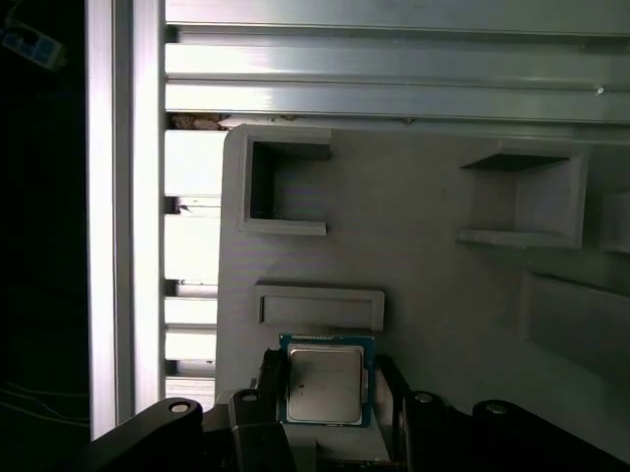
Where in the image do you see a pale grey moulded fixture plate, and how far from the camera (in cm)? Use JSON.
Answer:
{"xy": [423, 287], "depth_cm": 18.4}

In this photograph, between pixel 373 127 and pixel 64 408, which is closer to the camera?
pixel 373 127

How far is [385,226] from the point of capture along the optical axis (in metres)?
0.182

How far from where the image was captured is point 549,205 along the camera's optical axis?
157 millimetres

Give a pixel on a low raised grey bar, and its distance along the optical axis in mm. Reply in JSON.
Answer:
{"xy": [319, 307], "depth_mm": 175}

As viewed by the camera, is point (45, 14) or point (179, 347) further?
point (45, 14)

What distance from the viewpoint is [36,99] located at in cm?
99.6

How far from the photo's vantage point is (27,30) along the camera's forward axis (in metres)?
0.990

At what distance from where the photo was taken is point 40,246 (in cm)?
101.6

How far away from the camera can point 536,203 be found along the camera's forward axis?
6.55 inches

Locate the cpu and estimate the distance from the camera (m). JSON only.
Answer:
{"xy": [325, 387], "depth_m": 0.155}

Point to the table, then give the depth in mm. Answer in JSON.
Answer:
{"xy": [392, 89], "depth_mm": 187}

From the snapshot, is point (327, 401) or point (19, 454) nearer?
point (327, 401)

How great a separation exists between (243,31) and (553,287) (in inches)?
7.07

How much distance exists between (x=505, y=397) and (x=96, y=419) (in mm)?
199

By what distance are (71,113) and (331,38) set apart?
3.437 feet

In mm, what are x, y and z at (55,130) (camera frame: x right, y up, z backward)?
(-661, 268, -1000)

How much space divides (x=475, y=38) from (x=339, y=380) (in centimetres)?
16.6

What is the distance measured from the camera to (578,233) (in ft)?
0.470

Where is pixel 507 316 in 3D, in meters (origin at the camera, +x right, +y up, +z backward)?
(0.090, -0.038, -0.185)

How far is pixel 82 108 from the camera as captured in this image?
100.0 cm
